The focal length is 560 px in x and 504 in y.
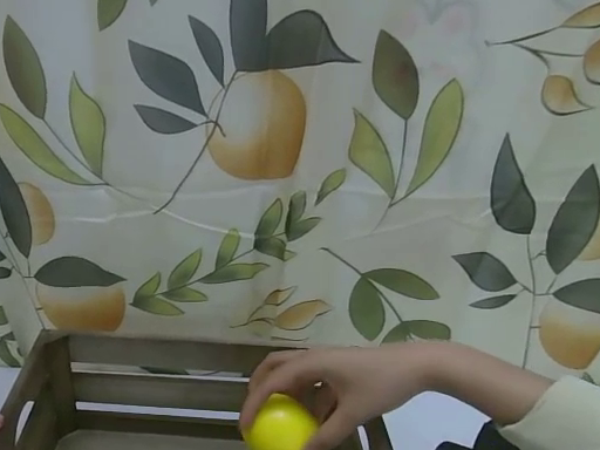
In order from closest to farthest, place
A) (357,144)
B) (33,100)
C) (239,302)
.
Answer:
(33,100), (357,144), (239,302)

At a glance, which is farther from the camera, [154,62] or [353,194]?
[353,194]

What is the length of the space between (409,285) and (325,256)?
0.325 feet

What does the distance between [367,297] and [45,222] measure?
364mm

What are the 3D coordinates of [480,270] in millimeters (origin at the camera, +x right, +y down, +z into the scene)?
(183, 56, 655)

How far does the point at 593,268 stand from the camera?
66.2 cm

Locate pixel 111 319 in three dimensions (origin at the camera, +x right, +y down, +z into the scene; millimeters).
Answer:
(-213, 118, 615)

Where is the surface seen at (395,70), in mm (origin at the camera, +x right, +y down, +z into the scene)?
(75, -143, 543)

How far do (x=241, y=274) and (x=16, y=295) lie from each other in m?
0.272

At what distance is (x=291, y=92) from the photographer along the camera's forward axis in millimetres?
555

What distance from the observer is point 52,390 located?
49.7 centimetres

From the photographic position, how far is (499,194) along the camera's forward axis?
1.995 ft

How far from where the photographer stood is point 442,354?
391 millimetres

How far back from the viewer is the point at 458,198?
1.993 feet

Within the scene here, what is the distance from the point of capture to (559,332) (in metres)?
0.707

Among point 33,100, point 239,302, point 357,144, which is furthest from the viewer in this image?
point 239,302

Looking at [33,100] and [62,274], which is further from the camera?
[62,274]

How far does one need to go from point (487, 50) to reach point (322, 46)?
138mm

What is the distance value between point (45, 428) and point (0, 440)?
120 millimetres

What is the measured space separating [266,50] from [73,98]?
17.5 cm

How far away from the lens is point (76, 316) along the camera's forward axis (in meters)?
0.611

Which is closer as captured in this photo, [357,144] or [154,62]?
[154,62]

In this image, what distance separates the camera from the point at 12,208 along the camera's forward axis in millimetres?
553
